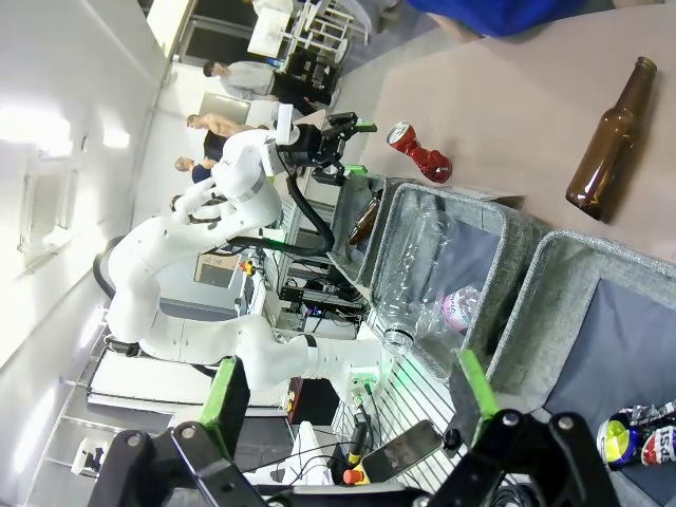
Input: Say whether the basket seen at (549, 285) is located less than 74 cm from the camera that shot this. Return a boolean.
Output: True
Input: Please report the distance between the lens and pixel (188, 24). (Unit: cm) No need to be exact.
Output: Around 459 cm
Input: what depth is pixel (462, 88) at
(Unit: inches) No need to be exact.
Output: Around 26 in
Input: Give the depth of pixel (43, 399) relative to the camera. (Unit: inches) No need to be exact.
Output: Around 98 in
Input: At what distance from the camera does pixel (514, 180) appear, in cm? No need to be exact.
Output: Around 50 cm
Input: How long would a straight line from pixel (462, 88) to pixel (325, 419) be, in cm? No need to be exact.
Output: Around 216 cm
